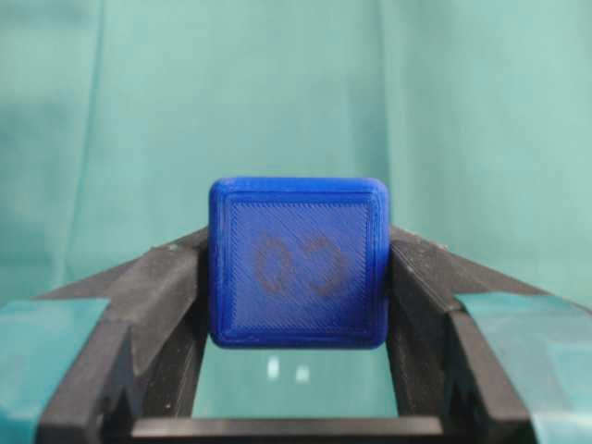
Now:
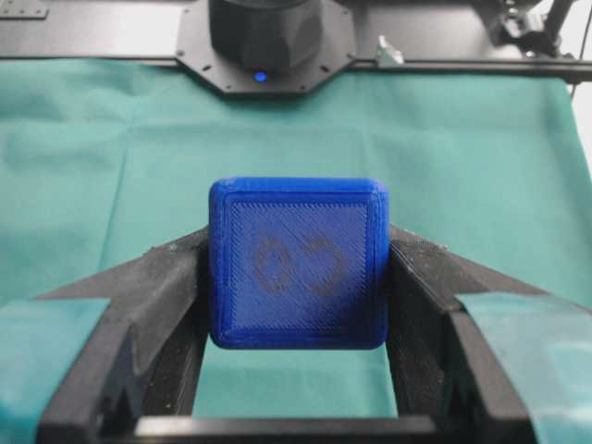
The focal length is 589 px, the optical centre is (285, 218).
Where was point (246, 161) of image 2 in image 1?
[245, 22]
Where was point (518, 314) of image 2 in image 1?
on the gripper
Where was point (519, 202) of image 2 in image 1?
[551, 70]
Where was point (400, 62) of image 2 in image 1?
out of view
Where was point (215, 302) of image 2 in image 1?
moved
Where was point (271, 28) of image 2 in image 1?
out of view
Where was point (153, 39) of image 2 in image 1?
out of view
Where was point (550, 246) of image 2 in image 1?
[581, 122]
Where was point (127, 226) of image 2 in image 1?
[115, 101]
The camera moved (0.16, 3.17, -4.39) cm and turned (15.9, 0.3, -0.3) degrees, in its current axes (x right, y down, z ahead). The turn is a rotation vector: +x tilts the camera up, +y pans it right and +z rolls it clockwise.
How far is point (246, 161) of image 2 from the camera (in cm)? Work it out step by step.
Same point in image 1: (245, 22)
Lens distortion: small
Without the rotation = (245, 22) rotated by (-15.9, -0.3, 0.3) degrees = (245, 192)
Parallax in y = 192 - 161 = 31 px
Pixels from centre = 192 - 218 = -26 px
Depth = (focal length * move down - pixels from centre * move ahead) / parallax = (589 * 3.17 - (-26) * (-4.39)) / 31 = (1867.13 - 114.14) / 31 = 1752.99 / 31 = 56.5 cm
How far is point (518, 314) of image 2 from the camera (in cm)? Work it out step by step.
Same point in image 1: it moves with the camera, so can't triangulate
Depth by eye ~ 9.6 cm
